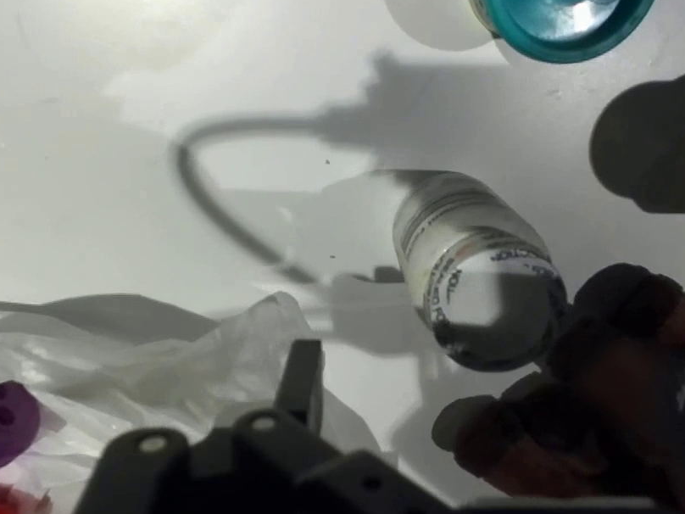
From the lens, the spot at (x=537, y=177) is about 0.248 m away.
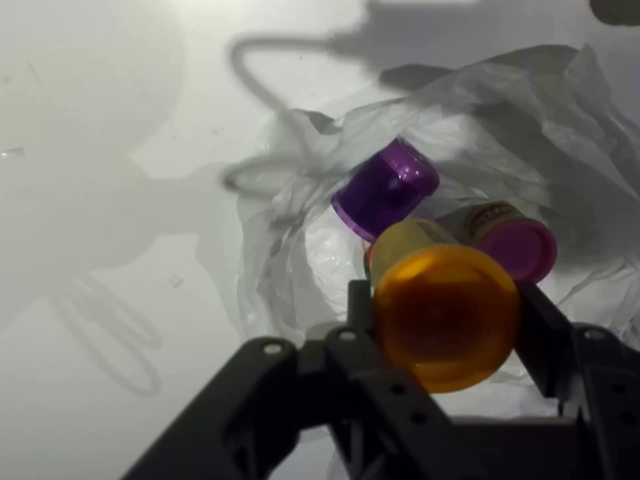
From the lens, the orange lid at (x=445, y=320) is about 0.151 m away.
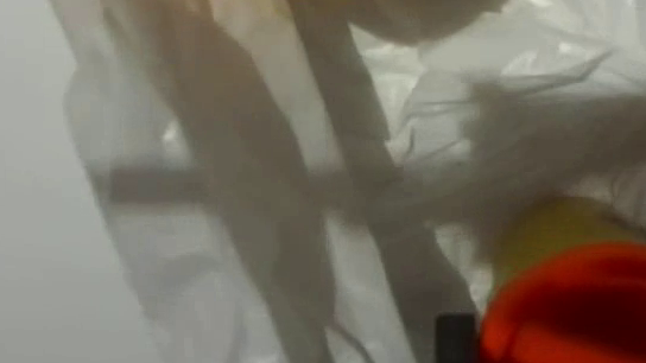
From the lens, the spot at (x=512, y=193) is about 0.194 m away.
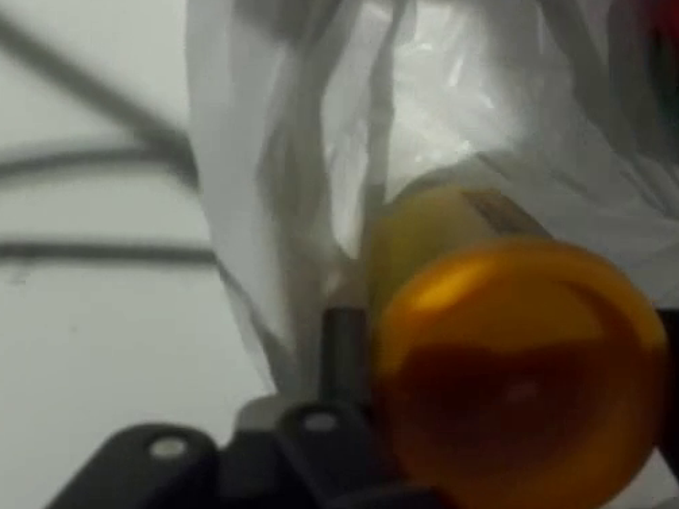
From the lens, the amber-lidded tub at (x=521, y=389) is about 0.158 m away.
